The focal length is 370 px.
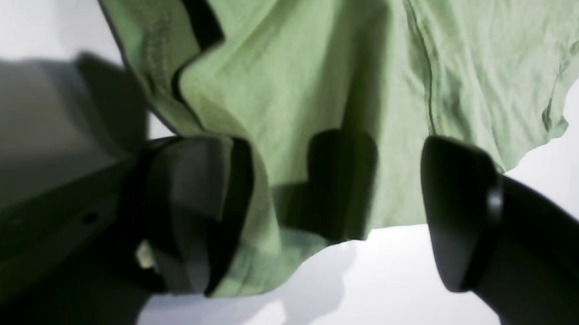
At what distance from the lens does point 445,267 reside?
8.8 centimetres

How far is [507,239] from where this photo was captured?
7.0 cm

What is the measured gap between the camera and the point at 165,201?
7.6 cm

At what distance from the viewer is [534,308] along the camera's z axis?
6.5 centimetres

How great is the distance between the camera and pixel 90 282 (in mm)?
67

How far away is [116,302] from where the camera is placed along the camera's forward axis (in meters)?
0.07

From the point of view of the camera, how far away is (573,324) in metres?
0.06
